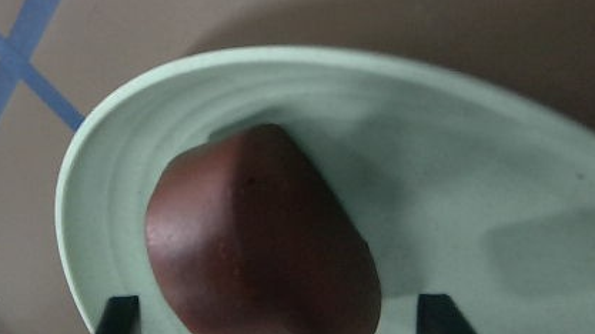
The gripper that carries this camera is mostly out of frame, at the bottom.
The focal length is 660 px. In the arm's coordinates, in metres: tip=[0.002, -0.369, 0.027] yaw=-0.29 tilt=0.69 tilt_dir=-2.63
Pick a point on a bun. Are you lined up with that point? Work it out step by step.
Bun: pixel (264, 266)
Spot straight below the gripper: (276, 327)
Gap right in the image ≈ -0.002 m
Gap up in the image ≈ 0.023 m
Image right, in the arm's axes = (cos(yaw), sin(yaw)) = (cos(-0.29), sin(-0.29)) = (0.958, -0.286)
Image up, in the arm's axes = (-sin(yaw), cos(yaw)) = (0.286, 0.958)
Move = gap right × image right + gap up × image up = -0.002 × (0.958, -0.286) + 0.023 × (0.286, 0.958) = (0.005, 0.023) m
Goal = tip + move = (0.002, -0.369) + (0.005, 0.023) = (0.007, -0.346) m
Distance to move = √(0.005² + 0.023²) = 0.024 m
Lined up (within 0.02 m)? 0.024 ≥ 0.02, so no
